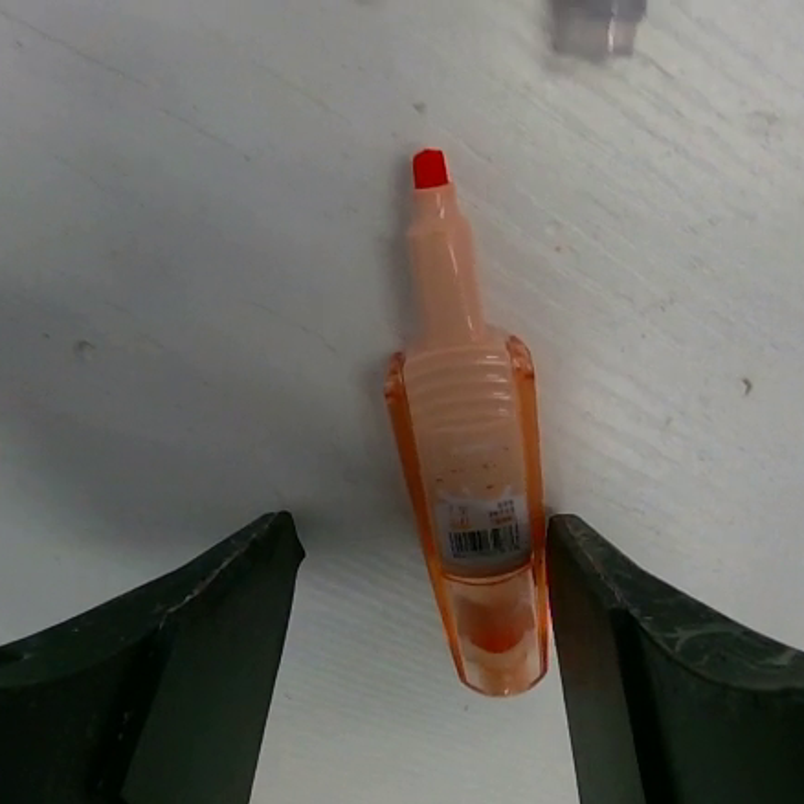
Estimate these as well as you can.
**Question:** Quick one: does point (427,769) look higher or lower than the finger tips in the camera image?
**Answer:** lower

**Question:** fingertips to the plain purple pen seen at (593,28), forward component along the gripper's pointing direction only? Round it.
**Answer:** ~0.03m

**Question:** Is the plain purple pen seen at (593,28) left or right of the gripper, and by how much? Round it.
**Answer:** right 0.03m

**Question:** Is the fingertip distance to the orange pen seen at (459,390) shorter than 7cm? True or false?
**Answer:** true

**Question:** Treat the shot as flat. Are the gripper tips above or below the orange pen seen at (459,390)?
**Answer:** below

